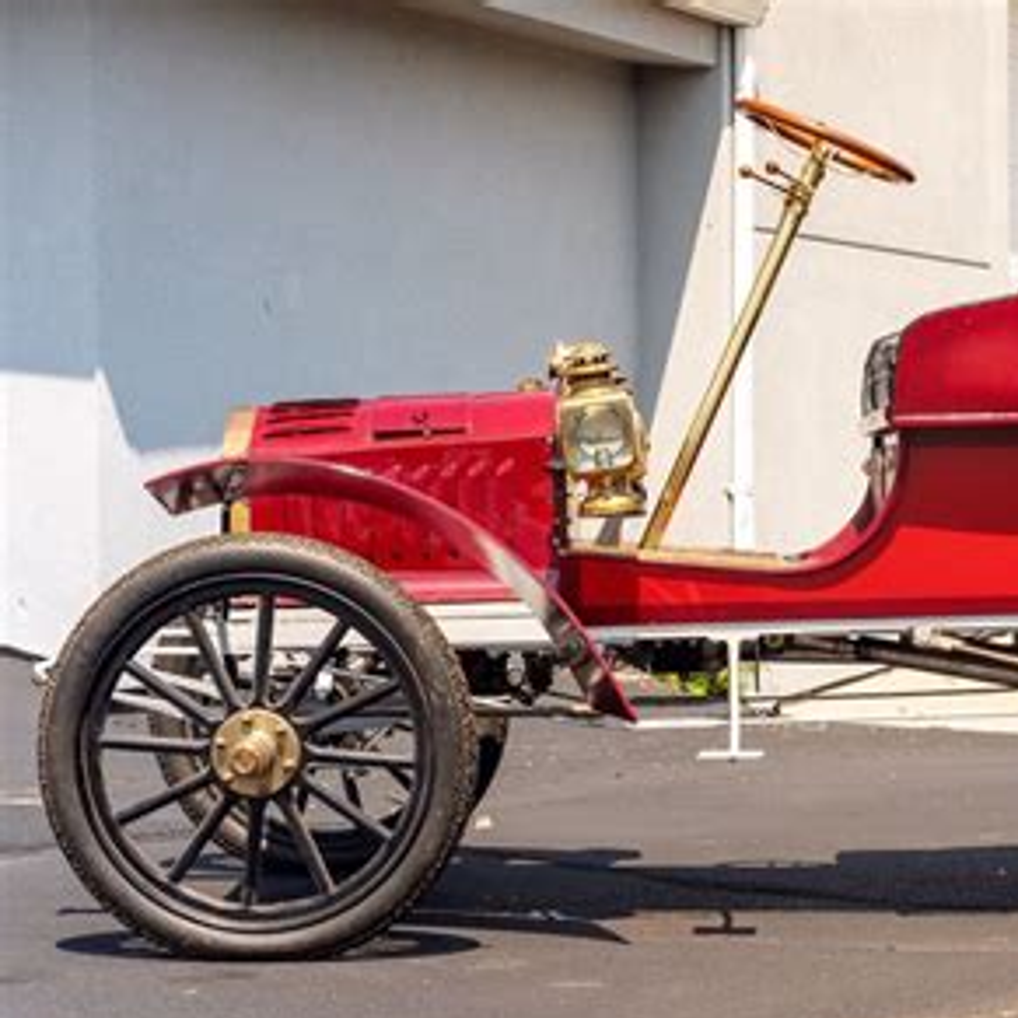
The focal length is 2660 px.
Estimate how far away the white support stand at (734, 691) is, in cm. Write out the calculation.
Opposite edges: (736, 637), (703, 760)
Real span: about 28.9 cm
Apparent span = sqrt((736 - 703)^2 + (760 - 637)^2) = 127 px
Depth = focal length * real span / apparent span = 2660 * 28.9 / 127 = 605.3 cm
